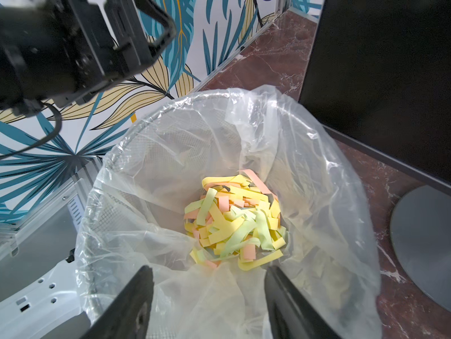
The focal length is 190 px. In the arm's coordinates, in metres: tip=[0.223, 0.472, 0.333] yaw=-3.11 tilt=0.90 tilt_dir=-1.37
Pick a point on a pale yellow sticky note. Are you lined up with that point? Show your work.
Pale yellow sticky note: at (245, 266)
Going straight down, the gripper lands at: (237, 262)
Gap right in the image: about 0.012 m
Gap up in the image: about -0.004 m
Image right, in the arm's axes = (cos(yaw), sin(yaw)) = (cos(-3.11), sin(-3.11)) = (-1.000, -0.032)
Image up, in the arm's axes = (-sin(yaw), cos(yaw)) = (0.032, -1.000)
Move = gap right * image right + gap up * image up = 0.012 * (-1.000, -0.032) + (-0.004) * (0.032, -1.000) = (-0.012, 0.004) m
New position = tip + move = (0.223, 0.472) + (-0.012, 0.004) = (0.211, 0.476) m
Distance to move = sqrt((-0.012)^2 + 0.004^2) = 0.013 m
Lined up (within 0.02 m)? 0.013 < 0.02, so yes
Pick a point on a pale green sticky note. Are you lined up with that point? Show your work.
Pale green sticky note: at (211, 192)
Going straight down, the gripper lands at: (237, 262)
Gap right in the image: about -0.045 m
Gap up in the image: about 0.113 m
Image right, in the arm's axes = (cos(yaw), sin(yaw)) = (cos(-3.11), sin(-3.11)) = (-1.000, -0.032)
Image up, in the arm's axes = (-sin(yaw), cos(yaw)) = (0.032, -1.000)
Move = gap right * image right + gap up * image up = -0.045 * (-1.000, -0.032) + 0.113 * (0.032, -1.000) = (0.049, -0.112) m
New position = tip + move = (0.223, 0.472) + (0.049, -0.112) = (0.272, 0.360) m
Distance to move = sqrt(0.049^2 + (-0.112)^2) = 0.122 m
Lined up (within 0.02 m)? 0.122 >= 0.02, so no
